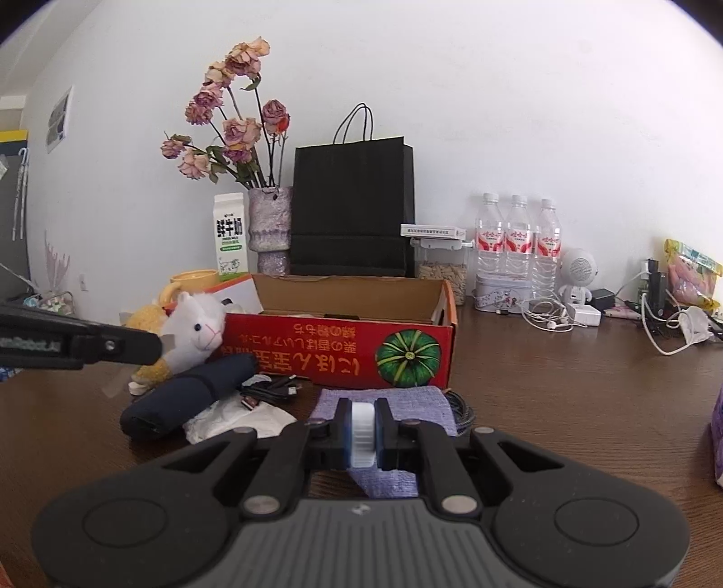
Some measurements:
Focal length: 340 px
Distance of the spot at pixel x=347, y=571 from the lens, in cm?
about 4.0 cm
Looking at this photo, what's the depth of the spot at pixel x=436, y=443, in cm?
about 8.3 cm
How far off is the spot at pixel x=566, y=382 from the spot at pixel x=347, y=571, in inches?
about 14.4 in
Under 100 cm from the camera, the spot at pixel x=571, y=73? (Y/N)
Y
